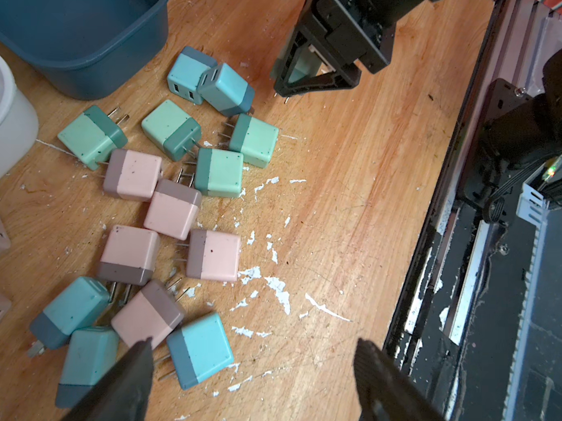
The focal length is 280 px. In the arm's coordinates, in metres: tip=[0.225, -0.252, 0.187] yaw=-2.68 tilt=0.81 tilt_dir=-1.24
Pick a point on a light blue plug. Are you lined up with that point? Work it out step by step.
Light blue plug: at (200, 351)
Spot straight below the gripper: (225, 319)
Offset right in the picture ≈ -0.021 m
Offset up in the picture ≈ -0.021 m
Picture right, in the arm's axes = (cos(yaw), sin(yaw)) = (cos(-2.68), sin(-2.68)) = (-0.895, -0.445)
Picture up, in the arm's axes = (-sin(yaw), cos(yaw)) = (0.445, -0.895)
Move = offset right * picture right + offset up * picture up = -0.021 * (-0.895, -0.445) + (-0.021) * (0.445, -0.895) = (0.009, 0.028) m
Target = tip + move = (0.225, -0.252) + (0.009, 0.028) = (0.234, -0.224) m
Distance to move = sqrt(0.009^2 + 0.028^2) = 0.029 m
Lined up (within 0.02 m)? 0.029 >= 0.02, so no
